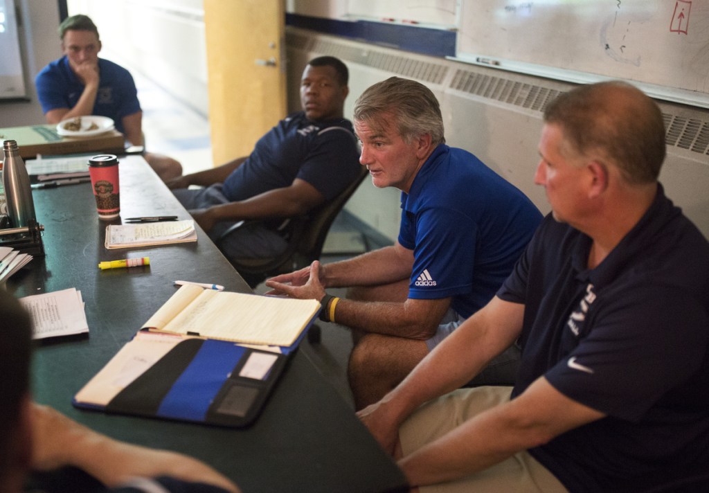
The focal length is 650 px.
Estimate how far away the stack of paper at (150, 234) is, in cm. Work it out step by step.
Edge pixels: (105, 238), (196, 231)
Physical span parallel to the image plane ≈ 27.5 cm
Apparent span = √((196 - 105)² + (238 - 231)²) = 91 px
Depth = focal length × physical span / apparent span = 650 × 27.5 / 91 = 196.4 cm
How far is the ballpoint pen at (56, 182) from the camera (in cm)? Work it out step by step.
Edge pixels: (31, 186), (89, 179)
Physical span parallel to the image plane ≈ 22.6 cm
Apparent span = √((89 - 31)² + (186 - 179)²) = 58 px
Depth = focal length × physical span / apparent span = 650 × 22.6 / 58 = 253.3 cm
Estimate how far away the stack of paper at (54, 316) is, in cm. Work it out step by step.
Edge pixels: (21, 302), (80, 291)
Physical span parallel to the image plane ≈ 13.4 cm
Apparent span = √((80 - 21)² + (302 - 291)²) = 60 px
Depth = focal length × physical span / apparent span = 650 × 13.4 / 60 = 145.2 cm
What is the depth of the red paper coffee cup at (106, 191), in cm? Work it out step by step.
Edge pixels: (103, 154), (106, 220)
Physical span parallel to the image plane ≈ 21.1 cm
Apparent span = √((106 - 103)² + (220 - 154)²) = 66 px
Depth = focal length × physical span / apparent span = 650 × 21.1 / 66 = 207.8 cm
